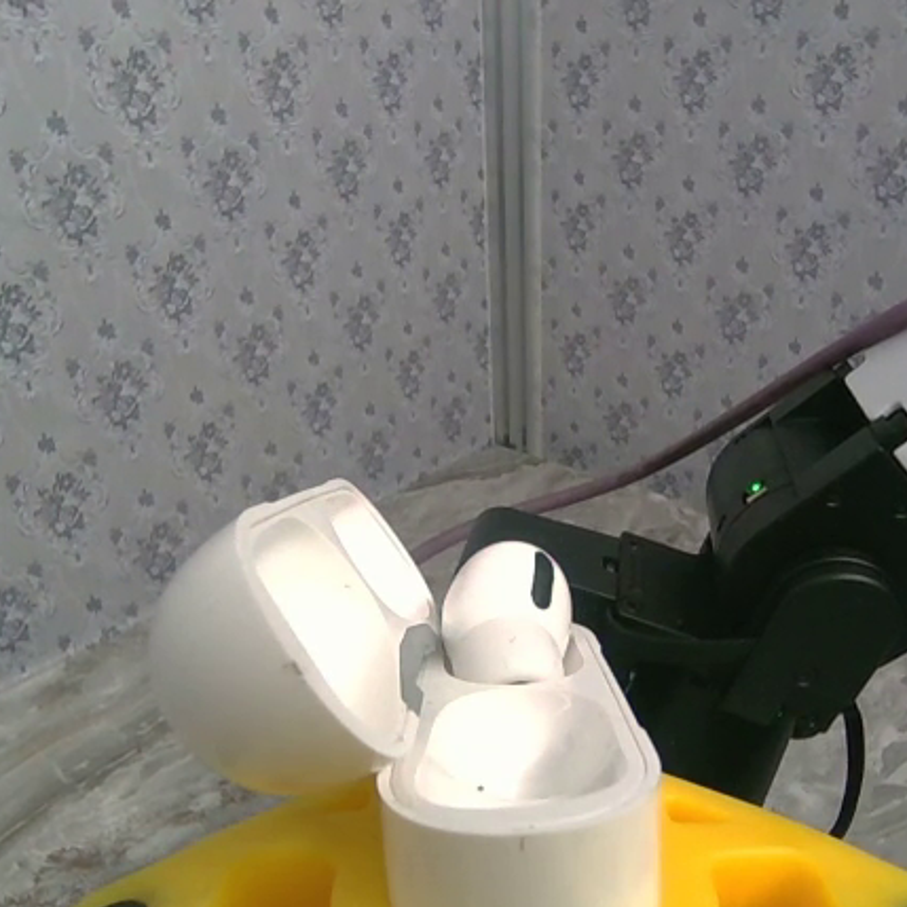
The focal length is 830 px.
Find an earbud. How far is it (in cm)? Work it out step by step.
Pixel: (508, 601)
Opposite edges: (442, 612), (569, 612)
Size in the image = 569 - 442 = 127 px
Physical size ~ 1.4 cm
Depth = focal length * physical size / size in the image = 830 * 1.4 / 127 = 9.1 cm
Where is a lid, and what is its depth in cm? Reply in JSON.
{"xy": [258, 692], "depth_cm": 5.4}
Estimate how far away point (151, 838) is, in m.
0.443
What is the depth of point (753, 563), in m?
0.227
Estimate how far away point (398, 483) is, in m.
0.845
